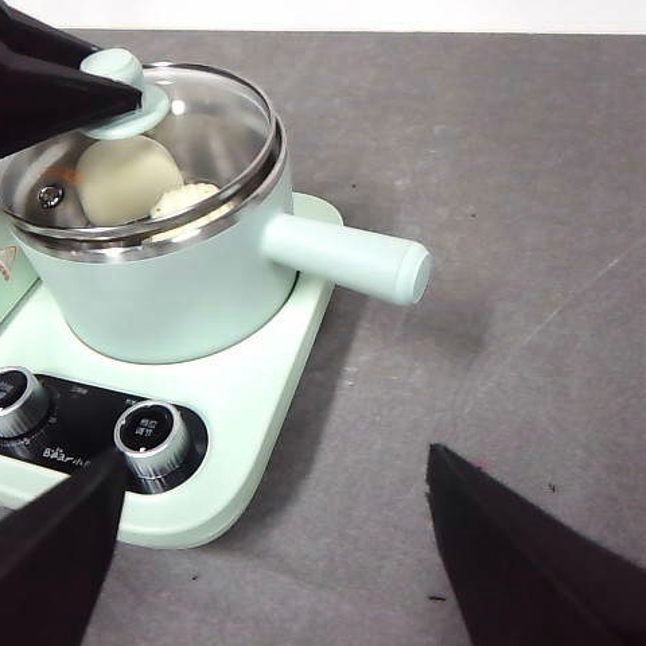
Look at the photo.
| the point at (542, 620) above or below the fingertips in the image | Below. |
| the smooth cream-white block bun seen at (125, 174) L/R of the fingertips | Left. |
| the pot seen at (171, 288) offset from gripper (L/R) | Left by 2 in. |
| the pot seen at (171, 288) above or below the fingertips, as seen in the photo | Above. |
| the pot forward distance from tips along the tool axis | 7 in. |
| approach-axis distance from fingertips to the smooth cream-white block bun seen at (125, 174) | 10 in. |
